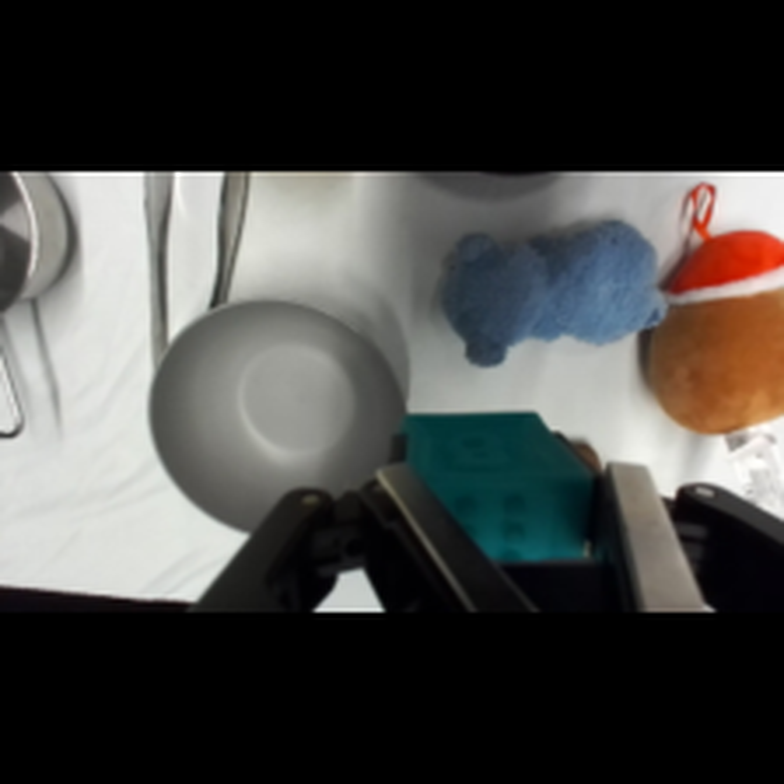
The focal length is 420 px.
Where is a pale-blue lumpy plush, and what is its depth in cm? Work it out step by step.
Pixel: (596, 288)
Opposite edges: (444, 308), (657, 267)
Size in the image = sqrt((657 - 444)**2 + (308 - 267)**2) = 217 px
Physical size ~ 14.1 cm
Distance = focal length * physical size / size in the image = 420 * 14.1 / 217 = 27.3 cm
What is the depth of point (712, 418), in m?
0.282
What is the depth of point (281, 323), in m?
0.303
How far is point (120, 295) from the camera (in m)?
0.319
